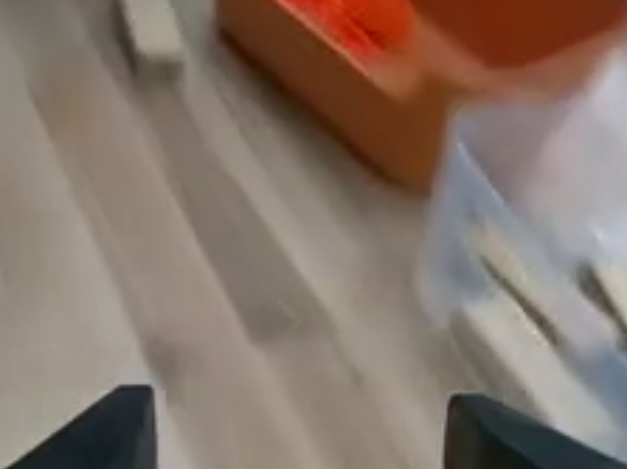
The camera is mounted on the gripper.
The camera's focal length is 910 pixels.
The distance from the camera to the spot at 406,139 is 0.434 metres.
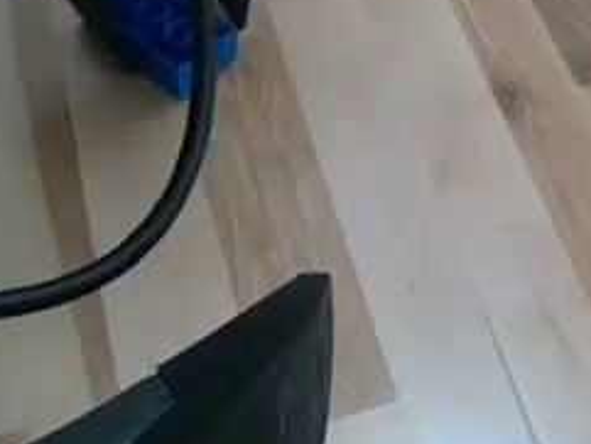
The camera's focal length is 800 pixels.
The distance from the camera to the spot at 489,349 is 0.296 metres.
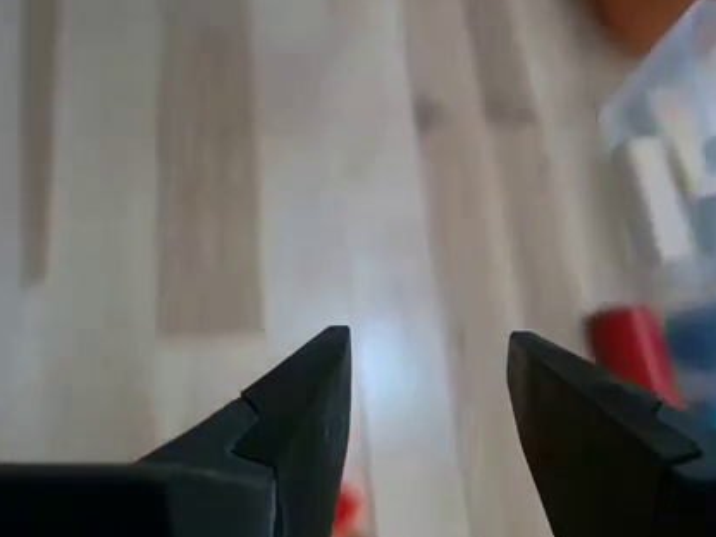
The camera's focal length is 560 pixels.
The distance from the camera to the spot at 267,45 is 0.299 metres.
